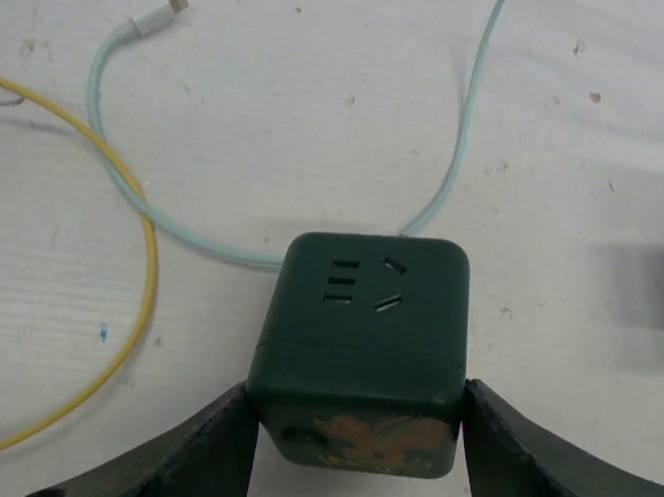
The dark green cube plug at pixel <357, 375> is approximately 5 centimetres in width.
